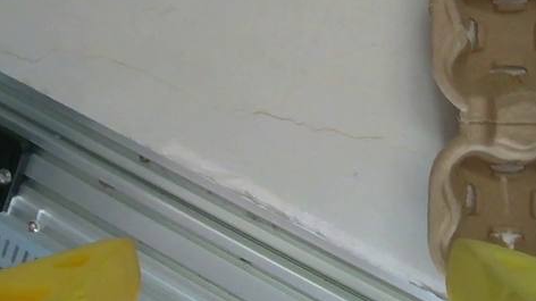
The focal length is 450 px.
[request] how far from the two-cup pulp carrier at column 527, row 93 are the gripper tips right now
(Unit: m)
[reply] The two-cup pulp carrier at column 527, row 93 is located 0.216 m from the end effector's fingertips.
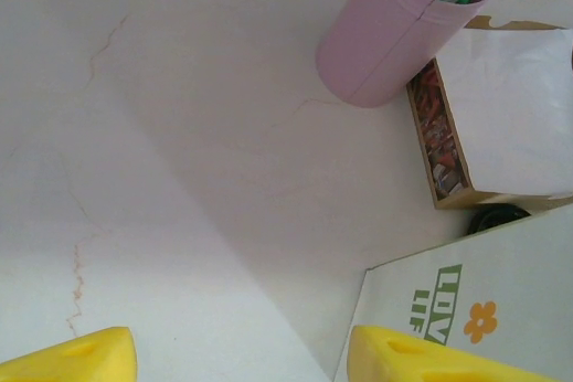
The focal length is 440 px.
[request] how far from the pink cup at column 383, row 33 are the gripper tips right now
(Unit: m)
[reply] The pink cup at column 383, row 33 is located 0.363 m from the end effector's fingertips.
